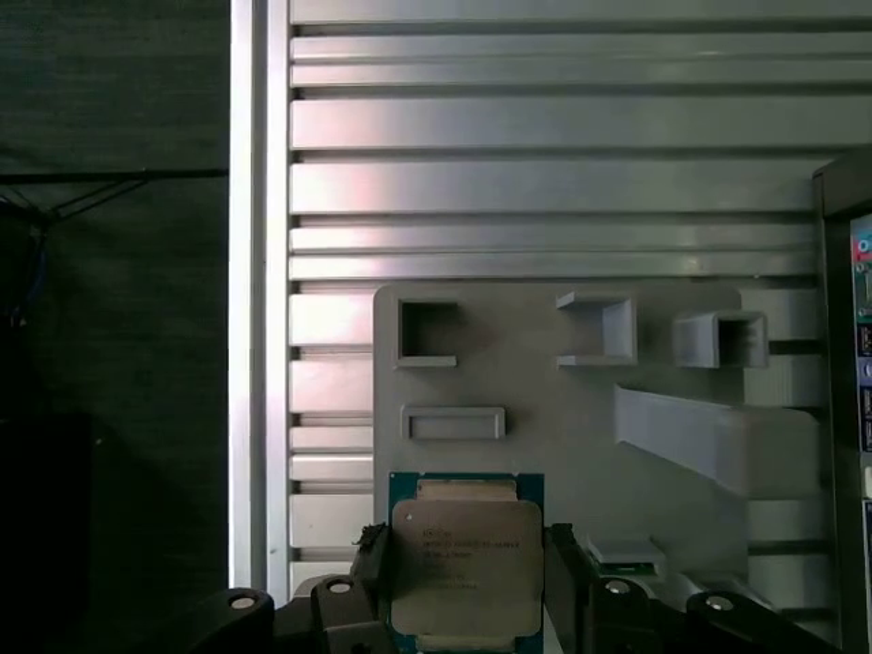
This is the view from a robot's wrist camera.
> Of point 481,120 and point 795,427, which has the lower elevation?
It's point 481,120.
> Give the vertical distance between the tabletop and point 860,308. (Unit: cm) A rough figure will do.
Its height is 2 centimeters.
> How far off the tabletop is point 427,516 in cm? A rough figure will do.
It's 17 centimeters up.
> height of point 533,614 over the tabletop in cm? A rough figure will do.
Its height is 17 centimeters.
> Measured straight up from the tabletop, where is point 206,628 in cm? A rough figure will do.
Its height is 23 centimeters.
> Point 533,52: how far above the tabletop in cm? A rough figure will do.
Its height is 0 centimeters.
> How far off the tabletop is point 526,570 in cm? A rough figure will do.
It's 17 centimeters up.
